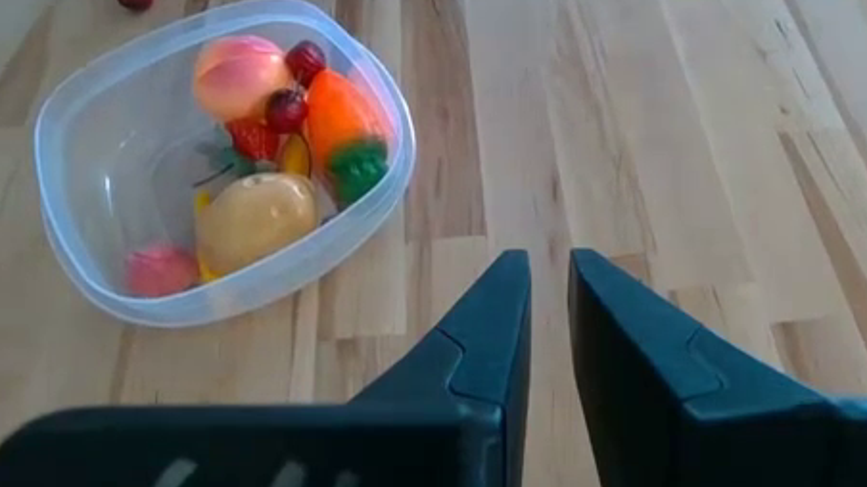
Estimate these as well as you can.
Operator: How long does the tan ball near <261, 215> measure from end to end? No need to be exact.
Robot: ~2 inches
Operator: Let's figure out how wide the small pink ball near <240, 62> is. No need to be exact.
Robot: ~2 inches
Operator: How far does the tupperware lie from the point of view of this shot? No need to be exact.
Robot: ~14 inches
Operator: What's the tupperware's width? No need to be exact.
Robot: ~7 inches
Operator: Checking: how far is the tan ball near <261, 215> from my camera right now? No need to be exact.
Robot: ~11 inches
